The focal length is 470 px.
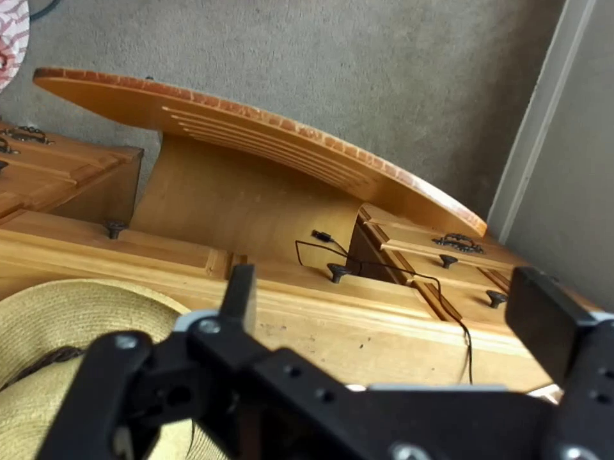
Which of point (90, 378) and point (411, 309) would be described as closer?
point (90, 378)

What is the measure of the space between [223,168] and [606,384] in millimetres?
732

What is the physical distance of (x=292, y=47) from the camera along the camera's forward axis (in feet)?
3.65

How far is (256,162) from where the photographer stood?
0.78 m

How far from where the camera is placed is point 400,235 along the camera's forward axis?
0.92 m

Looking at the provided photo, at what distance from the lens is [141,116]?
492mm

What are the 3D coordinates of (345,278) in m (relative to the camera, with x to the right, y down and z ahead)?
(0.049, 0.061, 0.598)

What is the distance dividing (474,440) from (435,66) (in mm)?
1199

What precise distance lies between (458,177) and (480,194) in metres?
0.08

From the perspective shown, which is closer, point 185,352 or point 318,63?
point 185,352

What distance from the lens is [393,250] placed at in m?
0.83

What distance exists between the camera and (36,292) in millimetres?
431

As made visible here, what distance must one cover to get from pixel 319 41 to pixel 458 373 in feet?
2.82

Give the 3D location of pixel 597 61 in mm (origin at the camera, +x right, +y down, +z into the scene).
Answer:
(620, -363, 1030)

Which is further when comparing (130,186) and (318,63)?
(318,63)

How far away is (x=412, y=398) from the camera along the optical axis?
0.308 ft

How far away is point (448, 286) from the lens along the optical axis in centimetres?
67.8

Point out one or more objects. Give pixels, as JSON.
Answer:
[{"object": "thin black cable", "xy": [468, 338]}]
